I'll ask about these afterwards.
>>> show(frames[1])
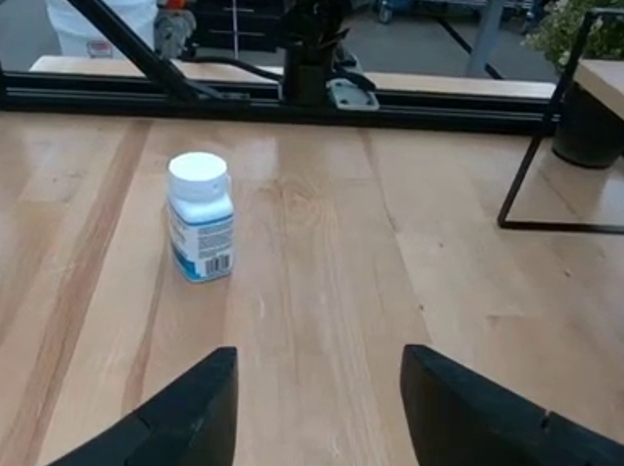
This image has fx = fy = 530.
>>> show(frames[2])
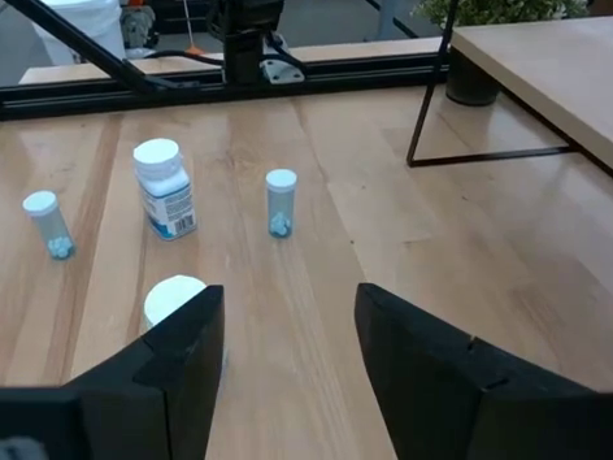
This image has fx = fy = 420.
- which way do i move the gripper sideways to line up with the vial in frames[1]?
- Left.
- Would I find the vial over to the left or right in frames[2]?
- Left.
